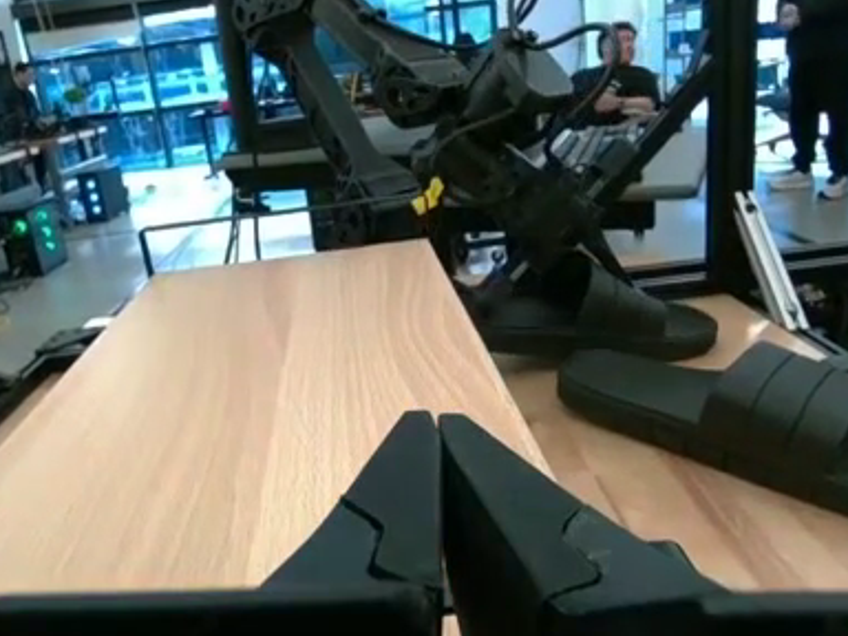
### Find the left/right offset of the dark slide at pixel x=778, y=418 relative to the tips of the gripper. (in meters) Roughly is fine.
0.23 right

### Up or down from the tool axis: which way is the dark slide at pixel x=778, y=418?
down

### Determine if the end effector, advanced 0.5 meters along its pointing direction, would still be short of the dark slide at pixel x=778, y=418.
no

